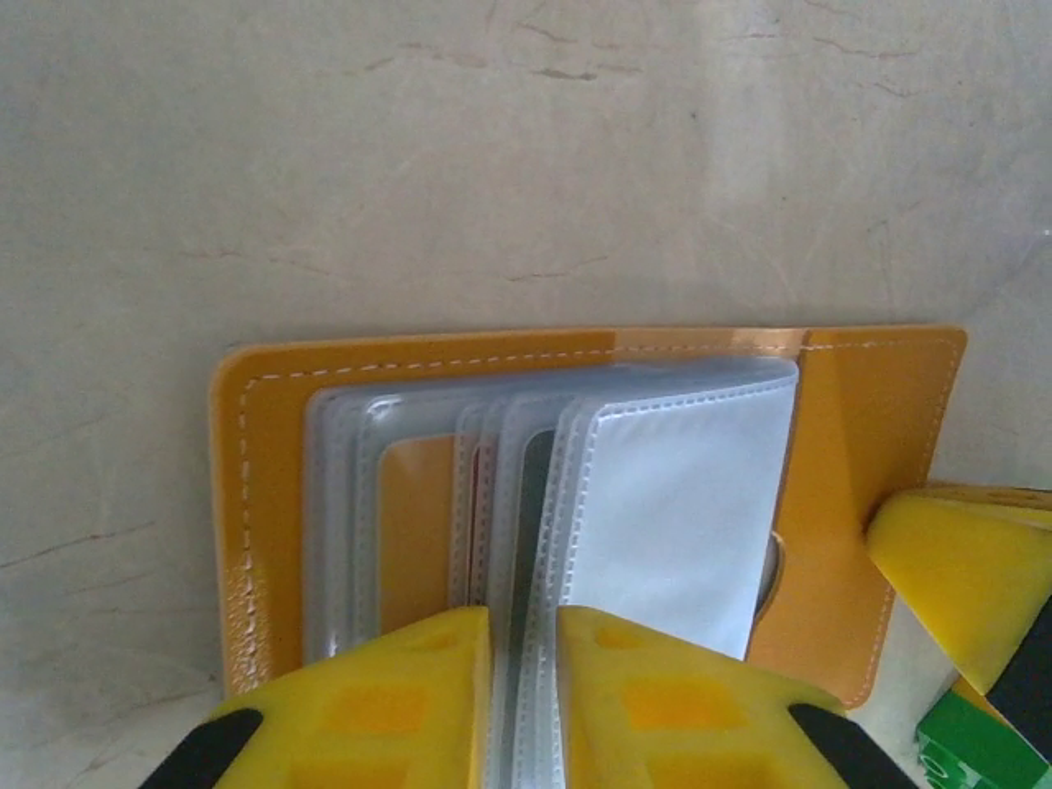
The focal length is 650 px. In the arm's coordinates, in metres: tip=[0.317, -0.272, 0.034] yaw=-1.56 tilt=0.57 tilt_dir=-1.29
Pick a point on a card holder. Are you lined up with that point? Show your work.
Card holder: pixel (658, 493)
Where the gripper would land: (522, 640)
Offset right in the image ≈ 0.022 m
Offset up in the image ≈ 0.019 m
Image right, in the arm's axes = (cos(yaw), sin(yaw)) = (cos(-1.56), sin(-1.56)) = (0.011, -1.000)
Image up, in the arm's axes = (-sin(yaw), cos(yaw)) = (1.000, 0.011)
Move = offset right × image right + offset up × image up = 0.022 × (0.011, -1.000) + 0.019 × (1.000, 0.011) = (0.019, -0.022) m
Goal = tip + move = (0.317, -0.272) + (0.019, -0.022) = (0.336, -0.294) m
Length of the move = √(0.019² + (-0.022)²) = 0.029 m
Lined up (within 0.02 m)? 0.029 ≥ 0.02, so no
